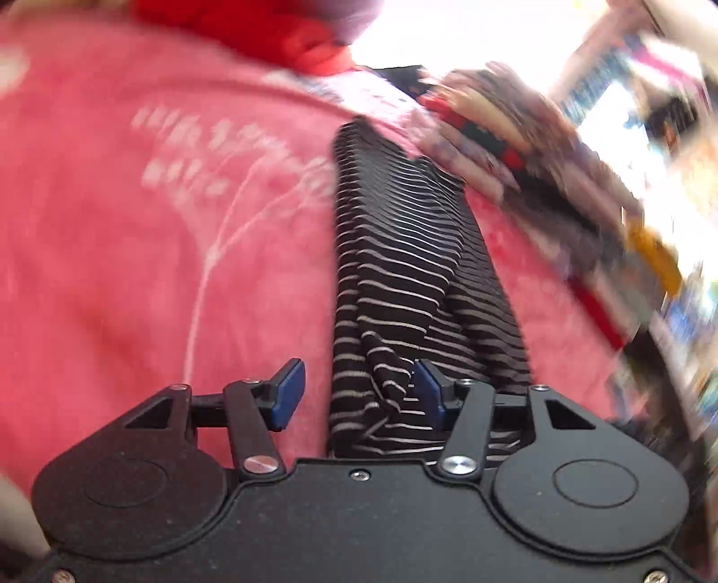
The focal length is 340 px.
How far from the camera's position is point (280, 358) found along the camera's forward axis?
163mm

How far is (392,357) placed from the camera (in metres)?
0.181

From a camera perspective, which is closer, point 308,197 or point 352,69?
point 308,197

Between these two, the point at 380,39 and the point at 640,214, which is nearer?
the point at 640,214

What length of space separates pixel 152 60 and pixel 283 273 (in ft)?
1.023

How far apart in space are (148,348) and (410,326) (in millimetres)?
148

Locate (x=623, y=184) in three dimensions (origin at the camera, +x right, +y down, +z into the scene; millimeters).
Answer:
(489, -196, 460)

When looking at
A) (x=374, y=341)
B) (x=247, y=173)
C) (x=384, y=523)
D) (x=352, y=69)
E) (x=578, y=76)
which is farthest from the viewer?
(x=578, y=76)

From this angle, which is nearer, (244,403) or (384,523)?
(384,523)

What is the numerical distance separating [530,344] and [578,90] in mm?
2361

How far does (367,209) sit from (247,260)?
103 mm

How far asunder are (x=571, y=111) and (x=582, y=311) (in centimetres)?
199.4

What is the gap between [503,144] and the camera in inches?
20.51

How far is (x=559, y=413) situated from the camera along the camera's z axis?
0.078m

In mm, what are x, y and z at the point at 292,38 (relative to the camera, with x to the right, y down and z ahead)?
(-111, -405, 422)

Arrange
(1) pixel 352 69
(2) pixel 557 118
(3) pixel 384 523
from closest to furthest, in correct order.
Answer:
(3) pixel 384 523
(2) pixel 557 118
(1) pixel 352 69

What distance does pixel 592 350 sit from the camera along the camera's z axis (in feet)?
1.585

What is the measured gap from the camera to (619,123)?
1.457m

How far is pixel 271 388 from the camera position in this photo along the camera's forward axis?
0.103m

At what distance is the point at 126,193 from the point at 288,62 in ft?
1.398

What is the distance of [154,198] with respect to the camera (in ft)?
0.560

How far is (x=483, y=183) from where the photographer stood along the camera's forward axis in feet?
1.853

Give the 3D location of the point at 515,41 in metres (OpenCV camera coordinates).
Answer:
(1.080, -1.732, 1.673)
